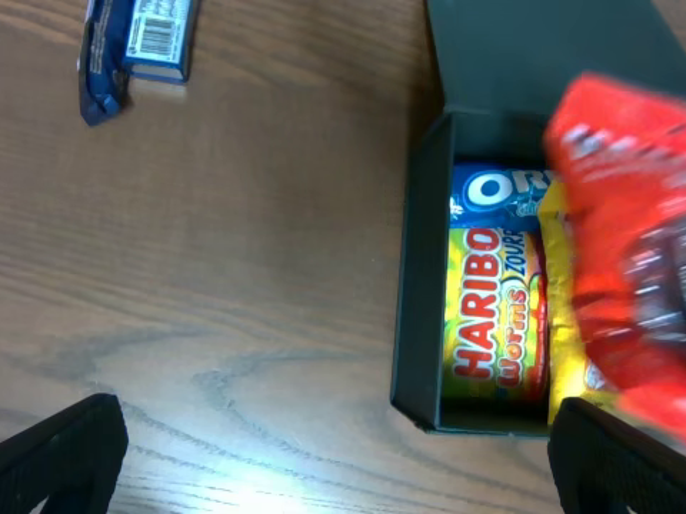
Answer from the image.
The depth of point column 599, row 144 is 8.0 in.
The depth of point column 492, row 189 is 12.0 in.
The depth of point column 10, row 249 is 11.8 in.
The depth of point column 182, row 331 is 12.1 in.
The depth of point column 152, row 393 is 11.8 in.
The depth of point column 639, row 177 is 7.7 in.
